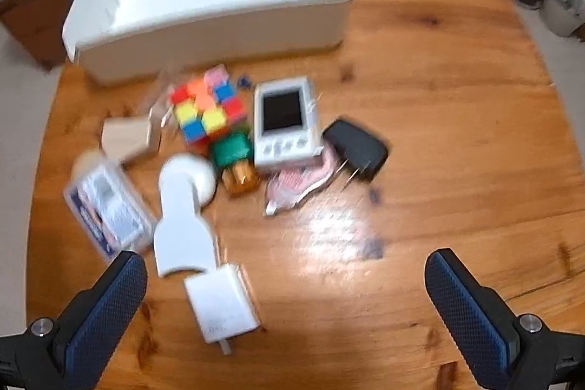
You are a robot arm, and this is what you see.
To tow the black charger over to the colourful puzzle cube at column 206, row 110, which way should the robot drag it, left or right?
A: right B: left
B
Picture this frame reflected across its vertical center line. On which side of the pink wrapper, left or right, does the colourful puzzle cube at column 206, row 110 land?
A: right B: left
A
Taking x as the pixel column, increasing rightward, which object would argmin over x return: the white adapter or the black charger?
A: the black charger B: the white adapter
B
